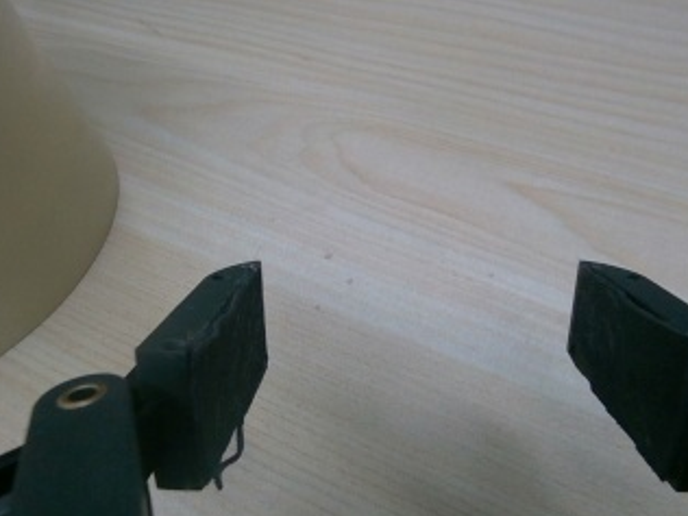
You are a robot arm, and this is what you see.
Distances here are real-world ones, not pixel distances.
| the point at x=40, y=349 distance from the point at x=621, y=493 | 168 mm |
| camera proximity the point at x=305, y=347 vs the table at x=523, y=138 | The point at x=305, y=347 |
| depth of the point at x=671, y=107 | 180 mm |
| camera proximity the point at x=571, y=345 vs the point at x=5, y=373 | The point at x=571, y=345 |
| lens-to-point at x=525, y=244 distance | 152 mm |
